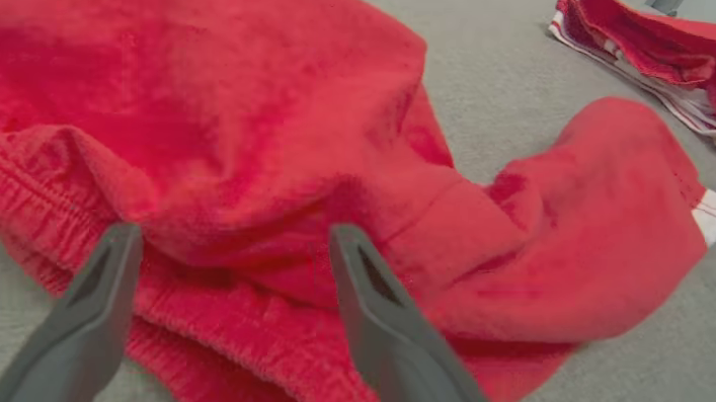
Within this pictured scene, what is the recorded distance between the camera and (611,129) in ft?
0.830

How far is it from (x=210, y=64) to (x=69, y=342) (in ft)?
0.313

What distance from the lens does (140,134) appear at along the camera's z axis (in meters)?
0.144

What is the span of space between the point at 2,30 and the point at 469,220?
0.501ft

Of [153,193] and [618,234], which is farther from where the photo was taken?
[618,234]

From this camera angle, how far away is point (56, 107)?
5.66 inches

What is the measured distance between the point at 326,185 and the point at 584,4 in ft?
1.169

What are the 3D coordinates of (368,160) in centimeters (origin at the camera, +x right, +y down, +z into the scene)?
(0.2, -1.1, 13.8)

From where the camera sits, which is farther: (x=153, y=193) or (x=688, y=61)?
(x=688, y=61)

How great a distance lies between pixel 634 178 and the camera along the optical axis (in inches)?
9.39

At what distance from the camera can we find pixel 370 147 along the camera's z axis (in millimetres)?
145

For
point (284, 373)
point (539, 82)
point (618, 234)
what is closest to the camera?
point (284, 373)

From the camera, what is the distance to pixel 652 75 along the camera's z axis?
0.380 m

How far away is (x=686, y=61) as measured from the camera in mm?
379

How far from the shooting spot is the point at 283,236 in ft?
0.441

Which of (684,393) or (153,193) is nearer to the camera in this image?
(153,193)

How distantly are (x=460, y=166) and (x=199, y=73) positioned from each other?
0.510 feet

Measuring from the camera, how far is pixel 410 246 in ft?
0.456

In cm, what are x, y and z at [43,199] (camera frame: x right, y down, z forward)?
(-8.8, 0.0, 12.5)

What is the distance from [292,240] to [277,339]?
0.027 meters

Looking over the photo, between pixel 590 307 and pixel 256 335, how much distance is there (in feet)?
0.397

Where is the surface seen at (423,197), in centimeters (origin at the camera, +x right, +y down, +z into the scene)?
(1.8, -0.1, 14.5)

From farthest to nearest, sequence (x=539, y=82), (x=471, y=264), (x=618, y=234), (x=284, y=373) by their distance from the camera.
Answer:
(x=539, y=82)
(x=618, y=234)
(x=471, y=264)
(x=284, y=373)
